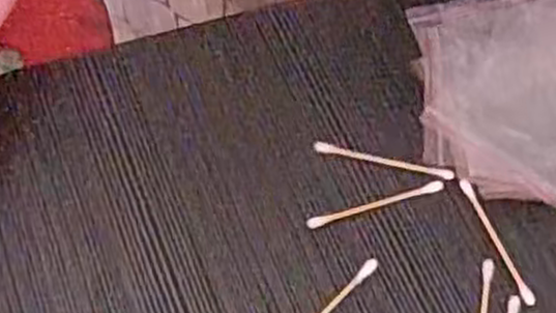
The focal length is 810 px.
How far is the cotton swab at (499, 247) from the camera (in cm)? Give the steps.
Opposite edges: (462, 178), (533, 305)
Actual span ≈ 6.9 cm
Span in the image = √((533 − 462)² + (305 − 178)²) = 145 px
Depth = focal length × actual span ÷ span in the image = 810 × 6.9 ÷ 145 = 38.5 cm
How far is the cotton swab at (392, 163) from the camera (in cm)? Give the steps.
Opposite edges: (313, 145), (455, 176)
Actual span ≈ 7.2 cm
Span in the image = √((455 − 313)² + (176 − 145)²) = 145 px
Depth = focal length × actual span ÷ span in the image = 810 × 7.2 ÷ 145 = 40.2 cm
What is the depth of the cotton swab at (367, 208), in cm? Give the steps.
Opposite edges: (306, 225), (444, 184)
Actual span ≈ 6.9 cm
Span in the image = √((444 − 306)² + (225 − 184)²) = 144 px
Depth = focal length × actual span ÷ span in the image = 810 × 6.9 ÷ 144 = 38.8 cm
